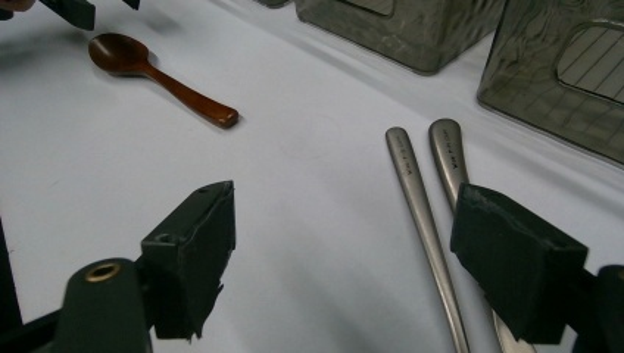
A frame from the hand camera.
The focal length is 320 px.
Given the spoon near [147, 69] and point [117, 193], return the one farther from the camera.
the spoon near [147, 69]
farther from camera: point [103, 87] than point [302, 86]? Return a boolean.
true
Would point [87, 300] be farther from the viewpoint than point [440, 218]? Return a boolean.
false
is point [81, 72] closer than 18 cm to the camera
Return a boolean.
false
Give the depth of point [558, 191] relative to the camera.
15 cm
dist point [558, 191] to the spoon near [147, 69]?
29 cm
how far is it point [302, 86] to point [440, 218]
14 cm
